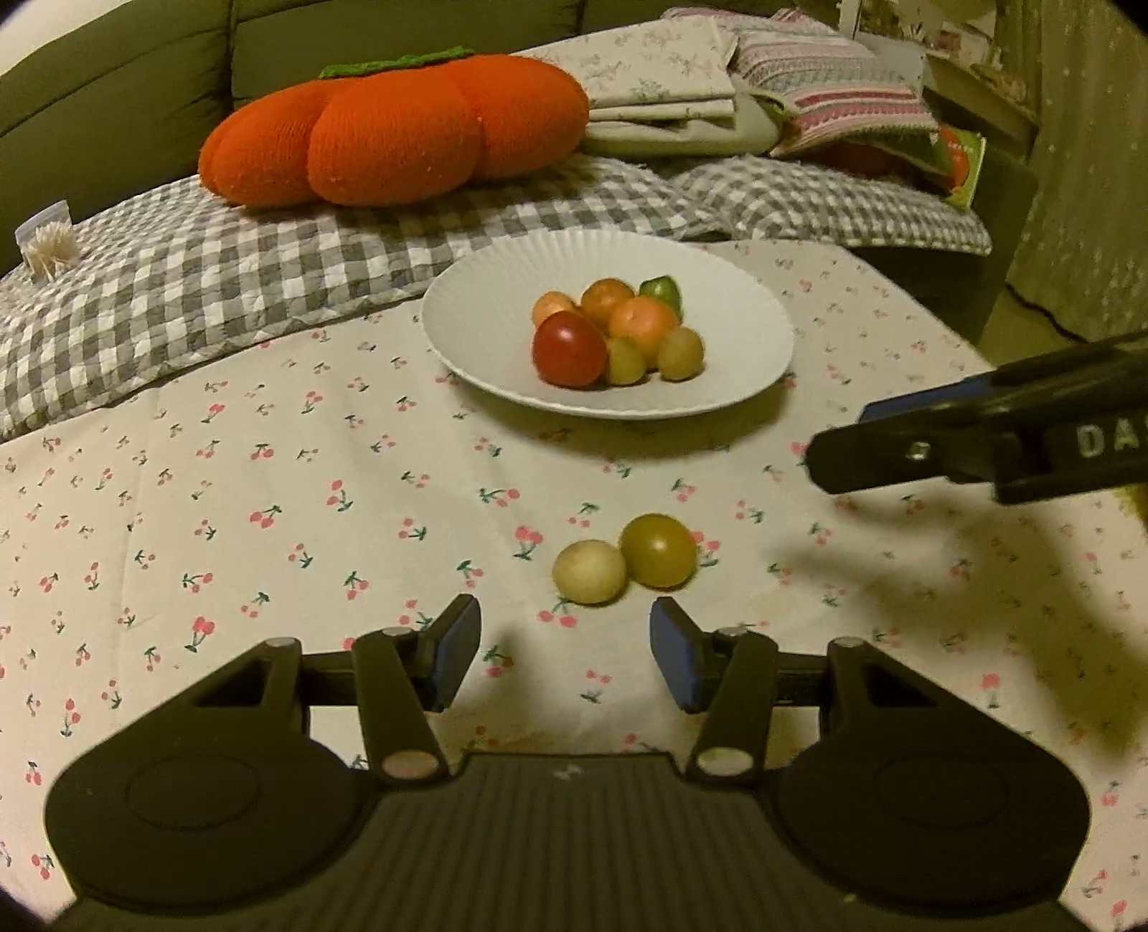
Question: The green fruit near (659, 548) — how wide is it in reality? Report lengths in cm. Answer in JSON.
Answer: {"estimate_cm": 2.8}

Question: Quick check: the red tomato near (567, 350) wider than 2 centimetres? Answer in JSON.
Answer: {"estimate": true}

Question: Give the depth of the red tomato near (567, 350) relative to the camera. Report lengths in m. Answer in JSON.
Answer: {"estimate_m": 0.250}

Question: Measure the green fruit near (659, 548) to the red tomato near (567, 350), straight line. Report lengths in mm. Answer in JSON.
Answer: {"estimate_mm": 106}

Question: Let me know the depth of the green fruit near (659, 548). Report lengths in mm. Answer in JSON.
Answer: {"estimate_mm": 203}

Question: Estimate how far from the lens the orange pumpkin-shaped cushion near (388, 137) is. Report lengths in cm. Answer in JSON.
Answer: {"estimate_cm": 29.1}

